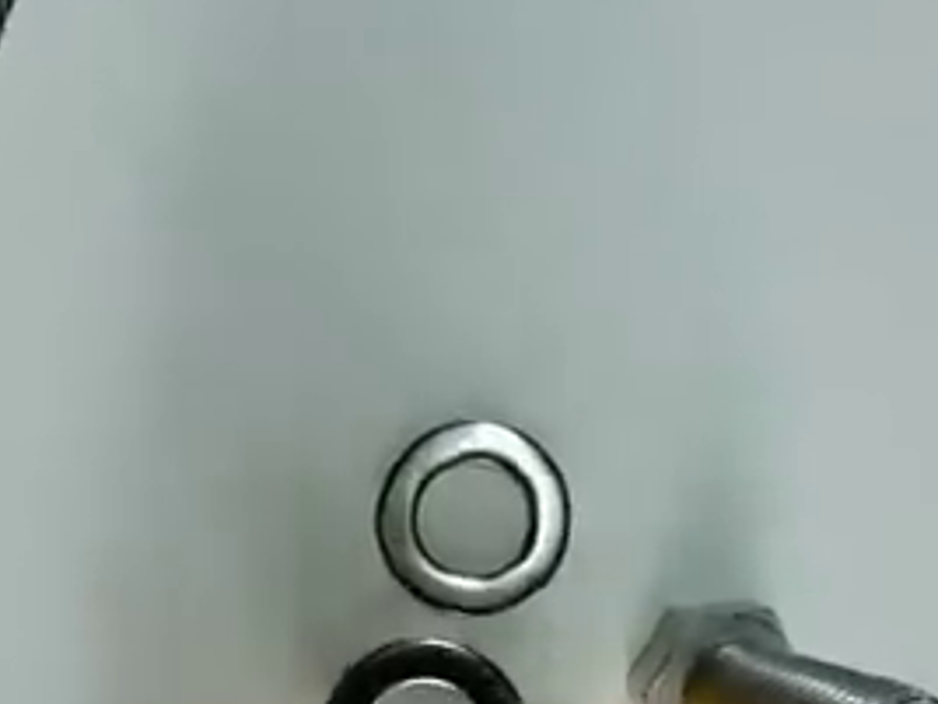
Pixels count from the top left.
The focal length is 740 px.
Give me the width of the metal washer located at (470, 439), please.
Answer: 3.6 cm
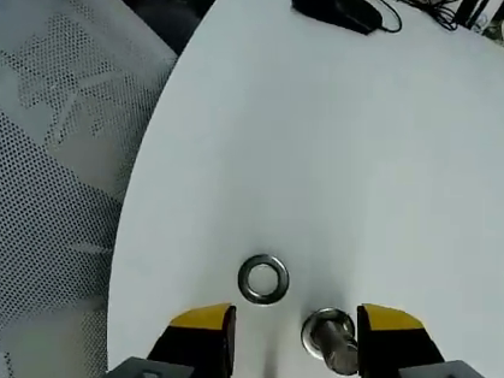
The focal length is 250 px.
Give me the width of the dark metal washer located at (259, 260), please.
Answer: 3.6 cm
